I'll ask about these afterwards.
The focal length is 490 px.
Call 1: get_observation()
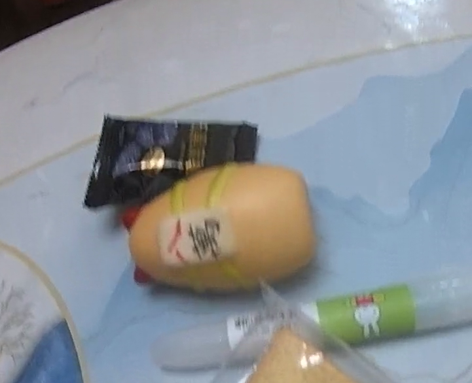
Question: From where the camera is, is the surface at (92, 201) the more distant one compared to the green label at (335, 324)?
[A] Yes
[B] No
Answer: [A] Yes

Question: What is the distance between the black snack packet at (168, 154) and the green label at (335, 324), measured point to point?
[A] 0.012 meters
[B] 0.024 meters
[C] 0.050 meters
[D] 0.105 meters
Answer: [D] 0.105 meters

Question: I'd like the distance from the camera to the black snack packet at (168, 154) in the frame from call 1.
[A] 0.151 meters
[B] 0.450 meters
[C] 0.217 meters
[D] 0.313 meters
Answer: [C] 0.217 meters

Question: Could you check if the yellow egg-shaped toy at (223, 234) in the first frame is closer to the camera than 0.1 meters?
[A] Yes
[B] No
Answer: [B] No

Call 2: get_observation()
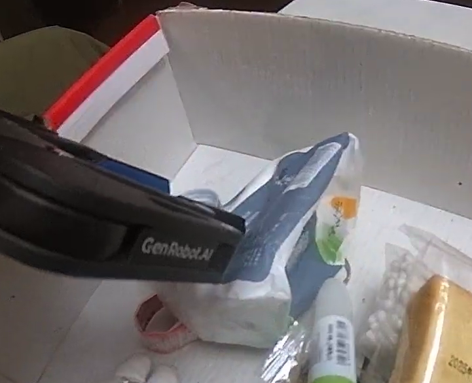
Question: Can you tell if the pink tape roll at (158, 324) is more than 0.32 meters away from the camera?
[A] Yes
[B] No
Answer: [B] No

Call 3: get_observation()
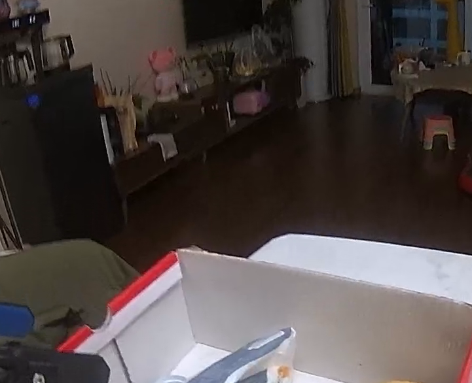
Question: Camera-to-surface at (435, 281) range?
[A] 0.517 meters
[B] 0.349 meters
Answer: [A] 0.517 meters

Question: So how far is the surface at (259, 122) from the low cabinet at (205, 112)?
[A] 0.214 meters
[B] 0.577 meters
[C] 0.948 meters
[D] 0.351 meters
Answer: [C] 0.948 meters

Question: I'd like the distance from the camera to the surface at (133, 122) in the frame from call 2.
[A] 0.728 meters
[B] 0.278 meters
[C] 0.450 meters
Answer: [B] 0.278 meters

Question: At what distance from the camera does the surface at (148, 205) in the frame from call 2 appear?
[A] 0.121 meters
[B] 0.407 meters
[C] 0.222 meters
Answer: [A] 0.121 meters

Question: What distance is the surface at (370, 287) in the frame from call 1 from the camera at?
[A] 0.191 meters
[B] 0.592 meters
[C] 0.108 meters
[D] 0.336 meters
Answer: [A] 0.191 meters

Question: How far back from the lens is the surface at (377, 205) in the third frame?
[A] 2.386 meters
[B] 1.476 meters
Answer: [A] 2.386 meters

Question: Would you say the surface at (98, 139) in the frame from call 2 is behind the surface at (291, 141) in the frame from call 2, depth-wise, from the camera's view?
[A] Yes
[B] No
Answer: [B] No

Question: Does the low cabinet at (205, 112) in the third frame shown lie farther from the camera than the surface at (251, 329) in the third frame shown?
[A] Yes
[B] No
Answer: [A] Yes

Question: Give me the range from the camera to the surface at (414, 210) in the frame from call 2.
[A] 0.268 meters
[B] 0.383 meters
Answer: [A] 0.268 meters

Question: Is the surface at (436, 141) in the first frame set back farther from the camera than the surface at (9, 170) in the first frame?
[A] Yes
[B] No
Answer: [B] No

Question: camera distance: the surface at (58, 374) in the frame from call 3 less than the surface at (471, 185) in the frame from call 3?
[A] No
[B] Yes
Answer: [B] Yes

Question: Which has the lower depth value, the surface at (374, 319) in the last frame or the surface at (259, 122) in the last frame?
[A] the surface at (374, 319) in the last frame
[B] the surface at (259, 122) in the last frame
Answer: [A] the surface at (374, 319) in the last frame

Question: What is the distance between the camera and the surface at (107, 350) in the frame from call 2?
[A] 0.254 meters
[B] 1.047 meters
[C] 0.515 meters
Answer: [A] 0.254 meters

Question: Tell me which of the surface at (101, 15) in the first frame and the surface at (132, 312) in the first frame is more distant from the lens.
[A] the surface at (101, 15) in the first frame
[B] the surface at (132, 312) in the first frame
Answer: [A] the surface at (101, 15) in the first frame

